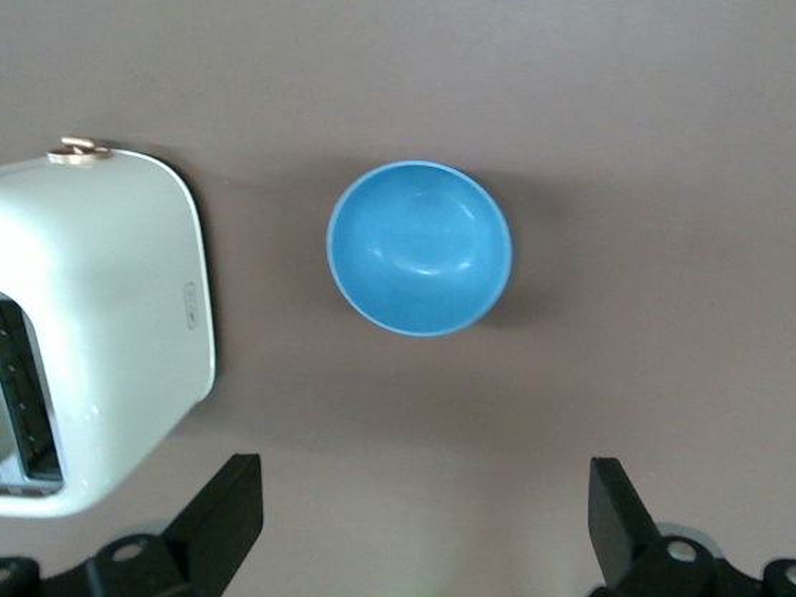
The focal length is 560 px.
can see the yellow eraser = No
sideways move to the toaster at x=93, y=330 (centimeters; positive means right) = -21
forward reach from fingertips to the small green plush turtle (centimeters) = No small green plush turtle visible
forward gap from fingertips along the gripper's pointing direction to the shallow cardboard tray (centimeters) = Not in the image
